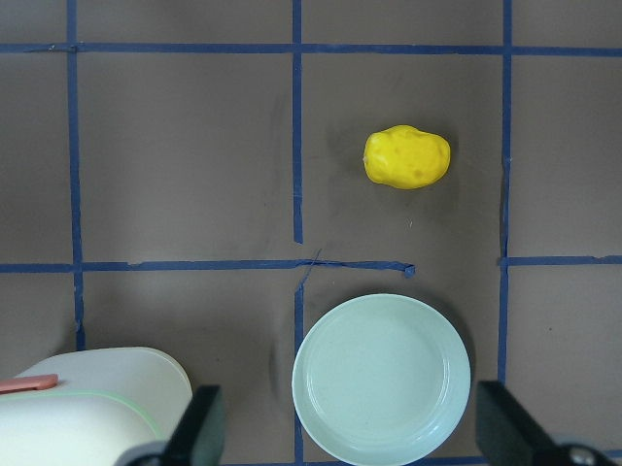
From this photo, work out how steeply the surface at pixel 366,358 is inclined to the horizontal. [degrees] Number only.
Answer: 1
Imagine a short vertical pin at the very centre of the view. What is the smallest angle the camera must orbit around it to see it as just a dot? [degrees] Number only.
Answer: 5
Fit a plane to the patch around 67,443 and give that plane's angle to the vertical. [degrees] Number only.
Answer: 84
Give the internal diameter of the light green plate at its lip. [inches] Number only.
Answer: 7.4
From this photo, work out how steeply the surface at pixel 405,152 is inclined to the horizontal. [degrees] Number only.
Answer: 5
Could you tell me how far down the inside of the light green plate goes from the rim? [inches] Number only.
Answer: 0.5
